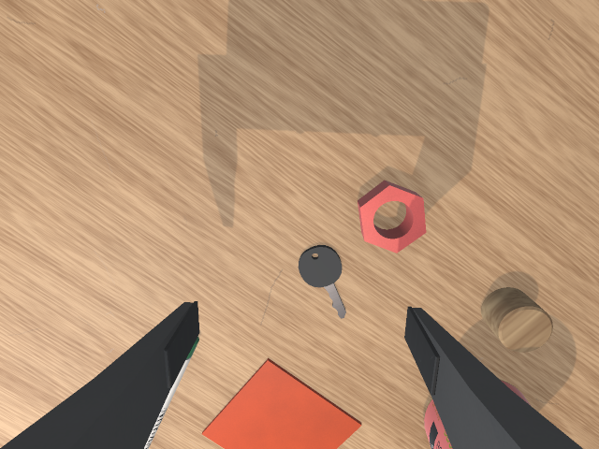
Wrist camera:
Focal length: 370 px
<question>Is the nut at (401, 232) farther from the camera than the tile at (280, 415)? Reply YES or NO.</question>
<answer>NO</answer>
<question>How far off is the cylinder at (517, 320) from whoever took this picture?</question>
<answer>approx. 0.19m</answer>
<question>need distance the nut at (401, 232) to the key at (323, 272)</question>
<answer>approx. 0.05m</answer>
<question>Find the depth of pixel (70, 50).</question>
<answer>approx. 0.19m</answer>
<question>ok so pixel (532, 14) and pixel (580, 282), which one is further away from the camera in this shot</question>
<answer>pixel (580, 282)</answer>
<question>How far does pixel (338, 131) lie from the point of view of this shot?</question>
<answer>approx. 0.20m</answer>
<question>How far from the camera would you say pixel (314, 135) is?</question>
<answer>approx. 0.20m</answer>
<question>Find the depth of pixel (376, 403).</question>
<answer>approx. 0.24m</answer>
